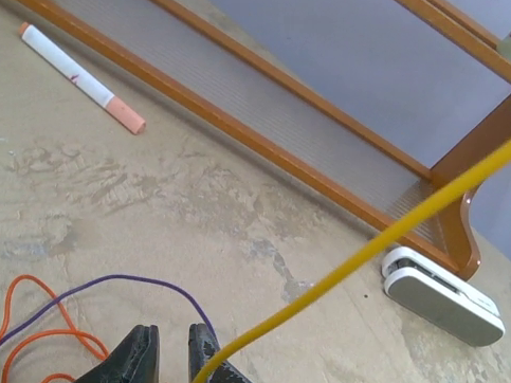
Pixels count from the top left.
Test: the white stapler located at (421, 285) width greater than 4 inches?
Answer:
no
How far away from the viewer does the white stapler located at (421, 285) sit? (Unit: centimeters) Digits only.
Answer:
34.3
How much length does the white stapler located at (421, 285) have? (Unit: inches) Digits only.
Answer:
4.3
